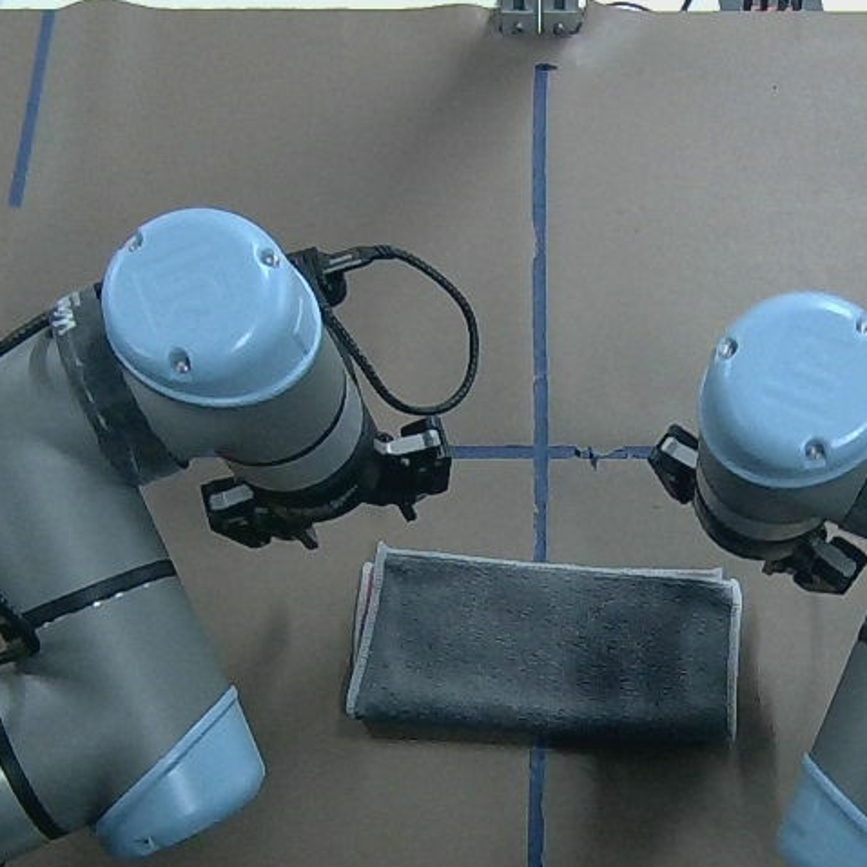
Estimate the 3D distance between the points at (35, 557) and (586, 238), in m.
0.575
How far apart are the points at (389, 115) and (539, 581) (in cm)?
41.7
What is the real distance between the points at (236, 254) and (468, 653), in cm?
39.1
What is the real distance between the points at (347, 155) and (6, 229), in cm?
26.4
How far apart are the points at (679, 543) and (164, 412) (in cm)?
43.7
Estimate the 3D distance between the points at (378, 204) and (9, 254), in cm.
27.6
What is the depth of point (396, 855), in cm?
79.6
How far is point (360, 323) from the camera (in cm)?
93.5
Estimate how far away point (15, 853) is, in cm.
51.8
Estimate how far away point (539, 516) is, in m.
0.880
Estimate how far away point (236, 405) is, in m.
0.516
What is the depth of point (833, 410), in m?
0.490
